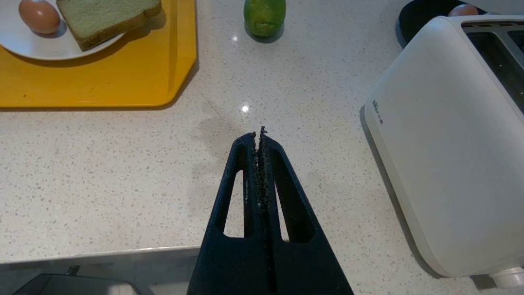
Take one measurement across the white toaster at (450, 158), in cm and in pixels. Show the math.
Actual size ≈ 23.7 cm
Endpoints: (450, 17), (450, 276)
Size in pixels = 276 - 17 = 259 px
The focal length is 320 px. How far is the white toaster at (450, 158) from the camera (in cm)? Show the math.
Distance from the camera = focal length · actual size / size in pixels = 320 · 23.7 / 259 = 29.3 cm
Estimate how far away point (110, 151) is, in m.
0.359
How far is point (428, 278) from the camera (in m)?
0.325
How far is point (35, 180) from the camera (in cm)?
34.0
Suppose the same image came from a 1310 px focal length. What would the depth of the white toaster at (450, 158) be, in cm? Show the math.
Distance from the camera = focal length · actual size / size in pixels = 1310 · 23.7 / 259 = 119.9 cm
